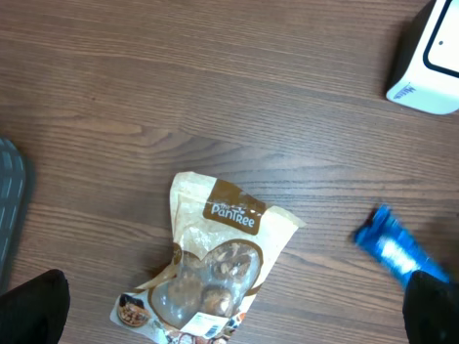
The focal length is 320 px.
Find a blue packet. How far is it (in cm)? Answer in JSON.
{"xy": [385, 239], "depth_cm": 38.8}
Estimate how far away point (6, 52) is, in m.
0.412
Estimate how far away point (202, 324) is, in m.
0.348
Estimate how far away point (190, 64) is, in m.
0.418
